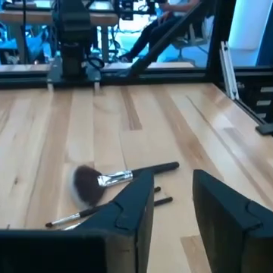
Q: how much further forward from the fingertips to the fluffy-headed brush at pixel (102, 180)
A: Approx. 19.2 centimetres.
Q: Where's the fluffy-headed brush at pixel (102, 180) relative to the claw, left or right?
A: Left.
